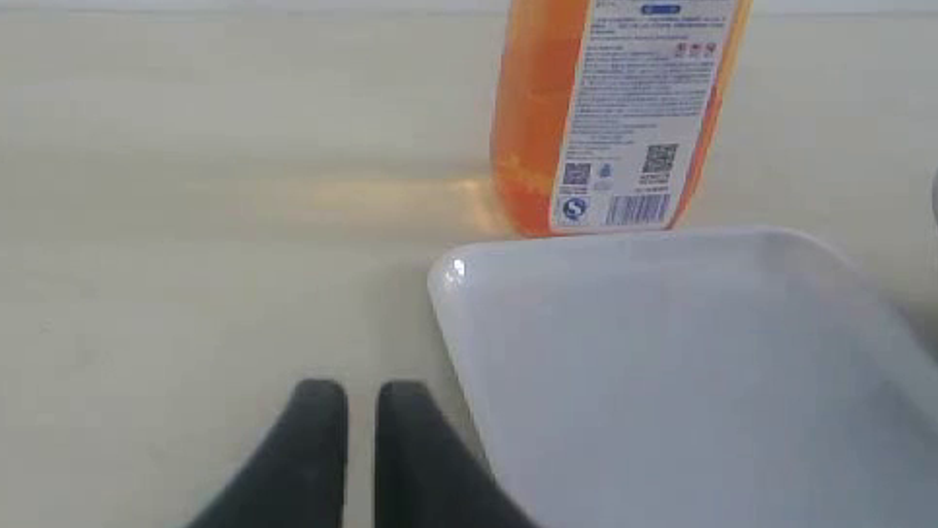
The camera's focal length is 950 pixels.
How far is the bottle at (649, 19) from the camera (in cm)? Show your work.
Real span ≈ 8.8 cm
Endpoints: (512, 0), (741, 32)
Span in pixels = √((741 - 512)² + (32 - 0)²) = 231 px
Depth = focal length × real span / span in pixels = 950 × 8.8 / 231 = 36.2 cm
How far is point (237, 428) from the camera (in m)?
0.350
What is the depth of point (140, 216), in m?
0.455
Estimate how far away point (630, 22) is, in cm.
36.0
